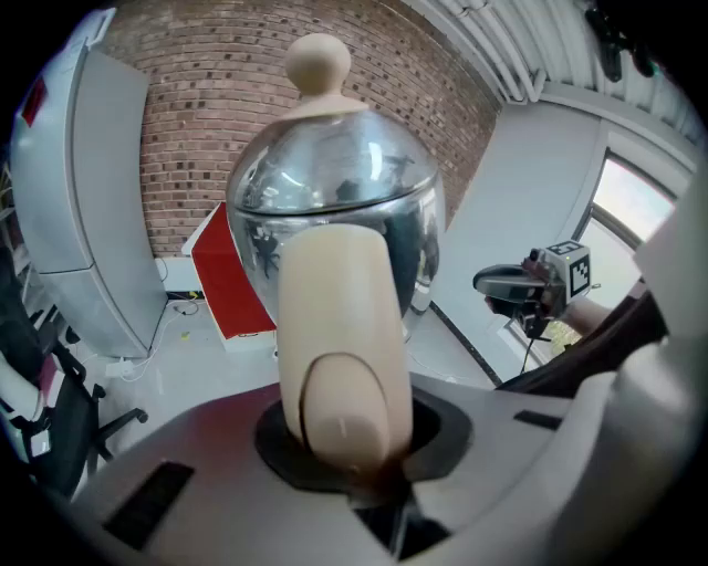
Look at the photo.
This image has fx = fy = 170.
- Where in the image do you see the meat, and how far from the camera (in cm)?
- I don't see any meat in this image.
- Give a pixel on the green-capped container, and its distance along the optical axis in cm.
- No green-capped container in view, so I can't say.
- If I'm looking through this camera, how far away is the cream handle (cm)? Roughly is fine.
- Around 7 cm.
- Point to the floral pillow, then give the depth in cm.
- I don't see any floral pillow in this image.
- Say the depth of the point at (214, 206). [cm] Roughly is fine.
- Its depth is about 80 cm.
